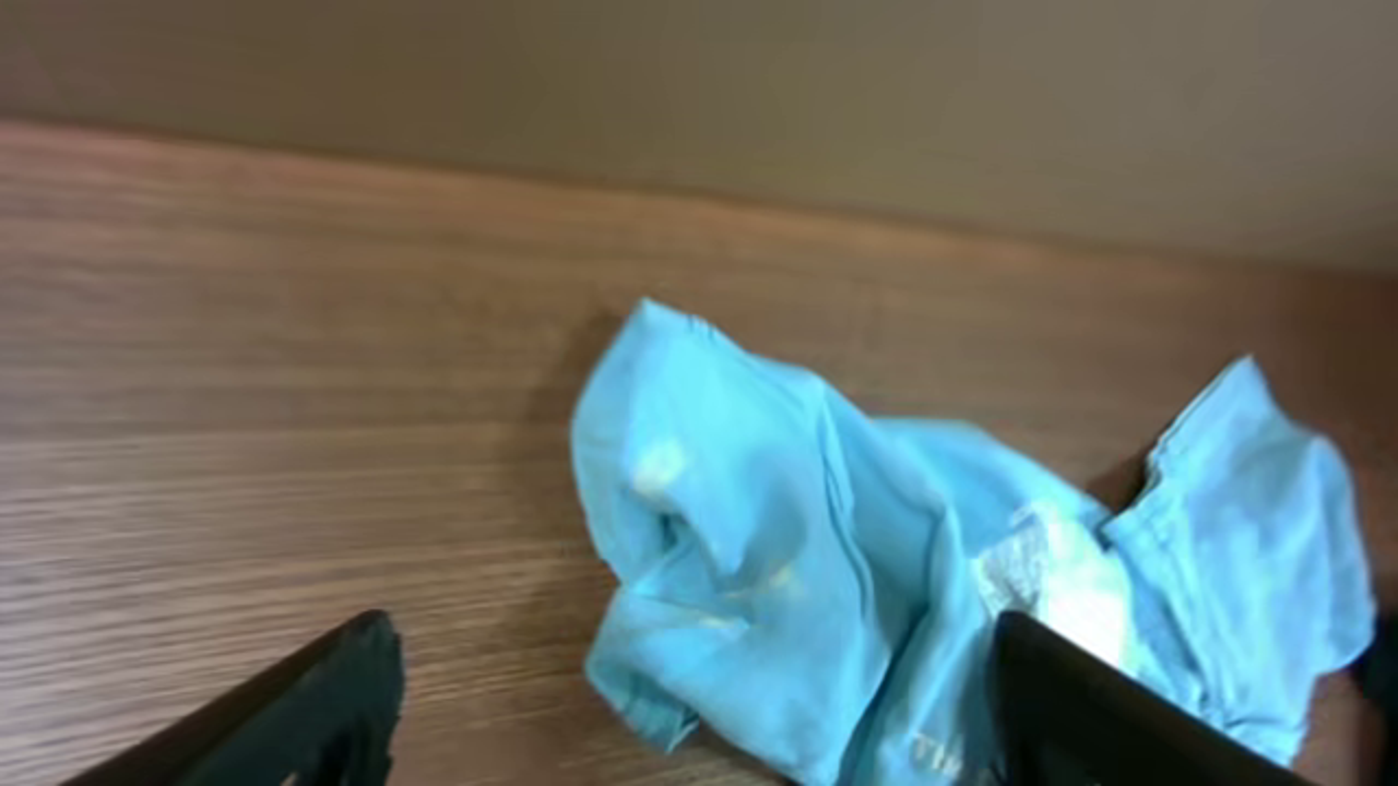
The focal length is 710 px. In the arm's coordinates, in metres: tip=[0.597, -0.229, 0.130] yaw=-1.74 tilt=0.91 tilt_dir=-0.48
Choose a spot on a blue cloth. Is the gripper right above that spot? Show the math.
Blue cloth: pixel (798, 520)
Spot straight below the gripper: (527, 666)
Error right in the image ≈ 0.080 m
Error up in the image ≈ 0.046 m
Image right, in the arm's axes = (cos(yaw), sin(yaw)) = (cos(-1.74), sin(-1.74)) = (-0.168, -0.986)
Image up, in the arm's axes = (-sin(yaw), cos(yaw)) = (0.986, -0.168)
Move = error right × image right + error up × image up = 0.080 × (-0.168, -0.986) + 0.046 × (0.986, -0.168) = (0.032, -0.087) m
Goal = tip + move = (0.597, -0.229) + (0.032, -0.087) = (0.629, -0.316) m
Distance to move = √(0.032² + (-0.087)²) = 0.093 m
Lined up (within 0.02 m)? 0.093 ≥ 0.02, so no
